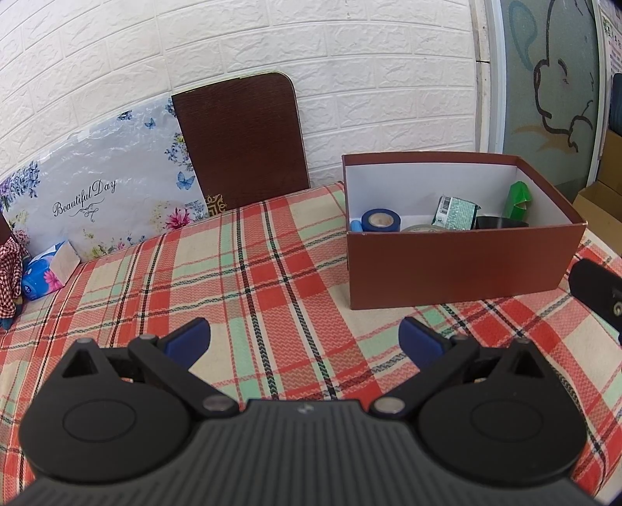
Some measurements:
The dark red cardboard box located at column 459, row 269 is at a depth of 255 mm.
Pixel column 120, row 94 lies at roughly 389 mm from the camera.
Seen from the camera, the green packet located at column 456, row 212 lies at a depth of 341 mm.
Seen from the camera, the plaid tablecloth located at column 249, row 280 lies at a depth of 375 mm.
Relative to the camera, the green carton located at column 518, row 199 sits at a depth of 318 mm.
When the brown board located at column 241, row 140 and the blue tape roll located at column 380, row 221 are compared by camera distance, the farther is the brown board.
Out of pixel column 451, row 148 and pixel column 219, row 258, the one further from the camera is pixel column 451, row 148.
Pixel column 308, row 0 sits 385 mm from the camera.
